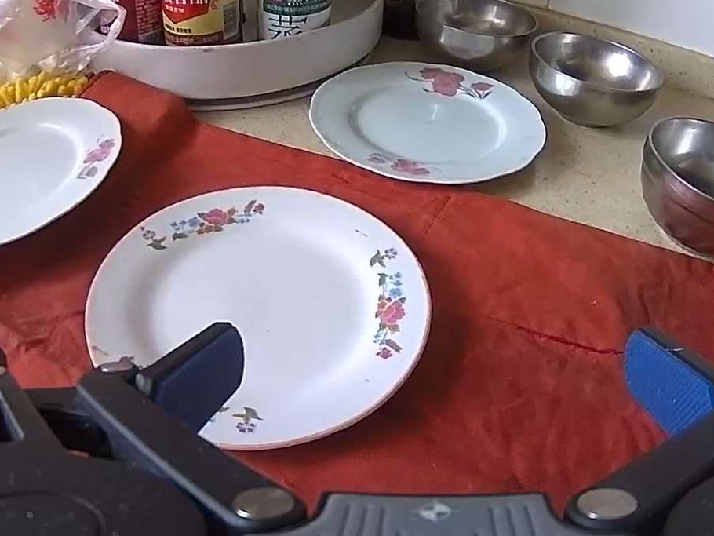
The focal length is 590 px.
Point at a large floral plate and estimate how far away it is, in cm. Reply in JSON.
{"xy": [322, 292], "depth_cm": 30.1}
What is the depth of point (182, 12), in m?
0.399
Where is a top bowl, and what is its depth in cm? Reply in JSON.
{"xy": [596, 97], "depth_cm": 45.0}
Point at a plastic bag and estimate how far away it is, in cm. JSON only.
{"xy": [30, 12], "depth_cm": 35.5}
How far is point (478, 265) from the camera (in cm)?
33.6
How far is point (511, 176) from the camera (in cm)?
42.2
